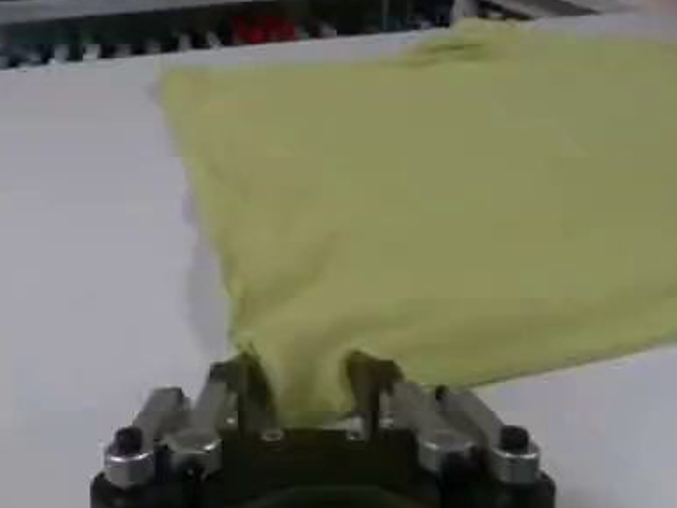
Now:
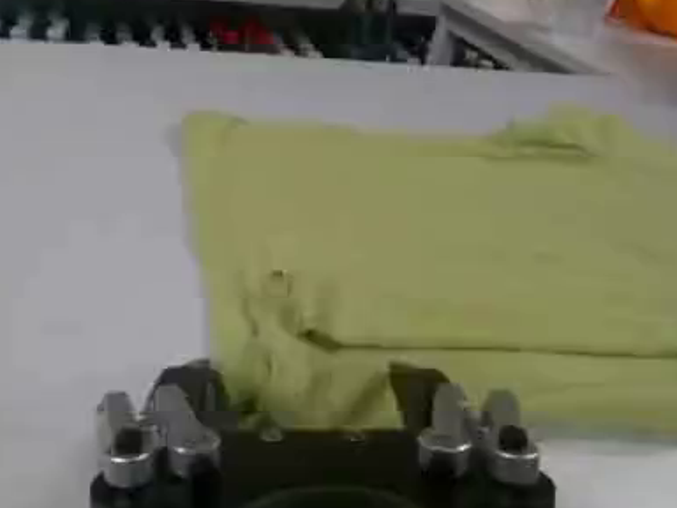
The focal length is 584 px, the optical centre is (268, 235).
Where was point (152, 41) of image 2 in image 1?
[177, 49]
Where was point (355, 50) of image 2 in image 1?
[376, 28]
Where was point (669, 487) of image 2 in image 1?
out of view
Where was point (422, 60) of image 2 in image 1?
[446, 29]
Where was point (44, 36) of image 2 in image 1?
[81, 62]
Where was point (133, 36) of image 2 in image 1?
[161, 49]
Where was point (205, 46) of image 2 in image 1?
[226, 45]
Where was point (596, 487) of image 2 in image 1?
[661, 362]
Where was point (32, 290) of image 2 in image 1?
[134, 262]
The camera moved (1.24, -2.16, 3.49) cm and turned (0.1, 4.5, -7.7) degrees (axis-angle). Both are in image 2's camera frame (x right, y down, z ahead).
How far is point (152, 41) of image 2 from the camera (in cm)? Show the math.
In image 1: (177, 49)
Lens distortion: small
With the camera's turn undone = (177, 49) rotated by (-0.1, -4.5, 7.7) degrees = (156, 34)
Disparity in y = 34 - 41 = -7 px, too small to triangulate
Depth ~ 132.5 cm
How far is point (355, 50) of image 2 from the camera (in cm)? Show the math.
In image 1: (376, 28)
Lens distortion: small
With the camera's turn undone = (376, 28) rotated by (-0.1, -4.5, 7.7) degrees = (355, 45)
Disparity in y = 45 - 50 = -5 px, too small to triangulate
Depth ~ 131.8 cm
